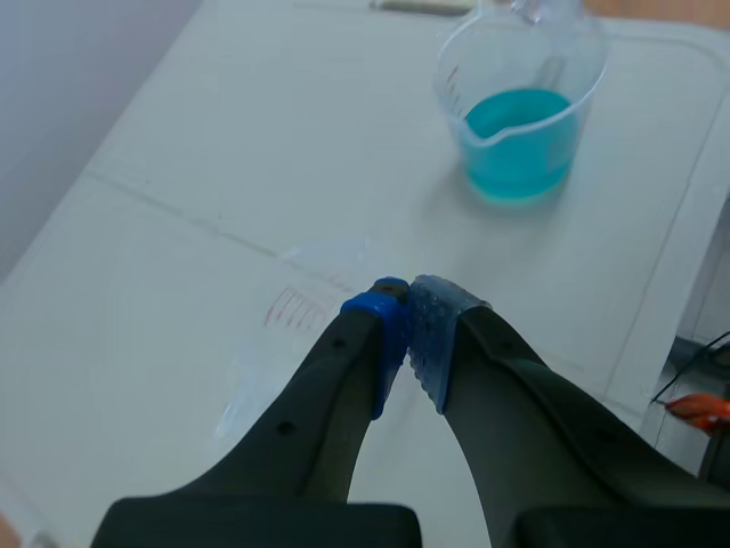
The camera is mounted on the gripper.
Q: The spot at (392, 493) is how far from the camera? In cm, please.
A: 26.2 cm.
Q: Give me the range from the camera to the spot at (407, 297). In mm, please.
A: 125 mm.
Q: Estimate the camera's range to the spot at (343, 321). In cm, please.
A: 10.2 cm.
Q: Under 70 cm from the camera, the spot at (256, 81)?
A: Yes.
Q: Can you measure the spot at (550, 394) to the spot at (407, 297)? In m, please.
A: 0.056 m.
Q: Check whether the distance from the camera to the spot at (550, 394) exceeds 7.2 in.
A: No.
